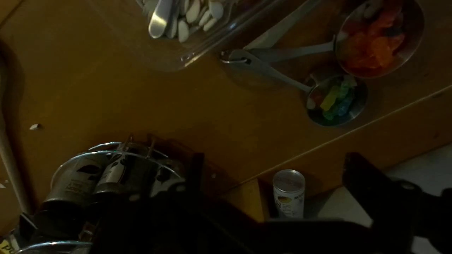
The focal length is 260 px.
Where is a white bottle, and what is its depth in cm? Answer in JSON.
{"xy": [288, 192], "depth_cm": 31.8}
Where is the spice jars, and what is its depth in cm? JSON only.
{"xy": [113, 174], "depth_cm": 25.6}
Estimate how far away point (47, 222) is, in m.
0.25
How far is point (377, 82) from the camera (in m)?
0.28
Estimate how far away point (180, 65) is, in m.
0.27
